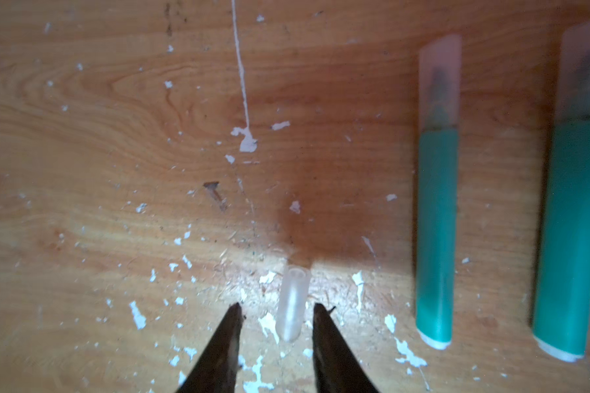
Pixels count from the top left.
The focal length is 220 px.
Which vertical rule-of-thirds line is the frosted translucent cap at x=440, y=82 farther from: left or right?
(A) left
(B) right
A
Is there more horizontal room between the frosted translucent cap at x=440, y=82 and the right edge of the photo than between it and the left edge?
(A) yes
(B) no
B
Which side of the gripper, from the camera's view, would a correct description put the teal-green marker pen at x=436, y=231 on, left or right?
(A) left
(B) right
B
